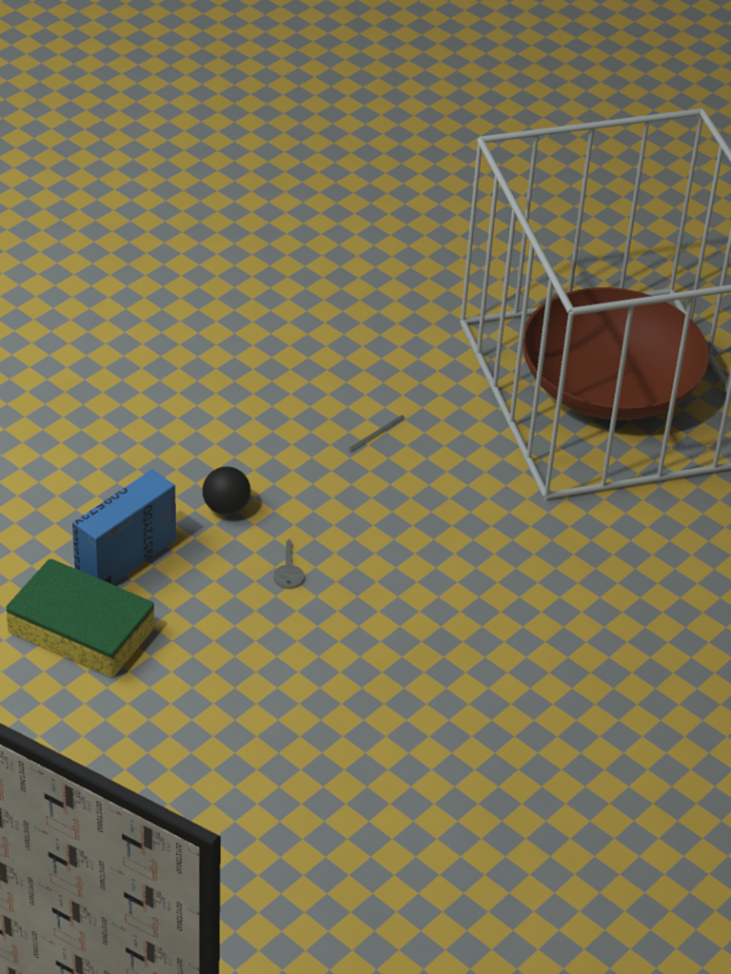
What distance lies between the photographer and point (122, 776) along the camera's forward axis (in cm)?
191.1

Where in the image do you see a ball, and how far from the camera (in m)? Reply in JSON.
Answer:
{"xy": [227, 491], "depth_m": 2.101}

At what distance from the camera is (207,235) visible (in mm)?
2419

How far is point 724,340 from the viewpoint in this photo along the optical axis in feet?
7.67

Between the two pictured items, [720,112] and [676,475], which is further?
[720,112]

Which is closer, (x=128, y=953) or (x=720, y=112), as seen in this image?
(x=128, y=953)

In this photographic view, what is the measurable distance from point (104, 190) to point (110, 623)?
0.63 m

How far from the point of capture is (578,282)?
239.3 cm

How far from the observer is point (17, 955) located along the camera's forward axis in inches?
60.46

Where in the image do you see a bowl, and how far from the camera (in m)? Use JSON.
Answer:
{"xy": [604, 354], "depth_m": 2.308}

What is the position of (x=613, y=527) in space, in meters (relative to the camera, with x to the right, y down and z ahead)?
(0.219, 0.036, 2.143)

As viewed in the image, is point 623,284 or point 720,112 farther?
point 720,112

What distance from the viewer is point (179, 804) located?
1.89 metres

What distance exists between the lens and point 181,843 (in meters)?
1.35

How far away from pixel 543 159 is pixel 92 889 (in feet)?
4.25

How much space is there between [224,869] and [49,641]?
0.874 feet

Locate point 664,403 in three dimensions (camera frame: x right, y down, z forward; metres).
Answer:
(0.271, -0.075, 2.197)

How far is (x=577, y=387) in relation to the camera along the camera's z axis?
89.41 inches

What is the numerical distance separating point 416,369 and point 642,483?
0.25 meters
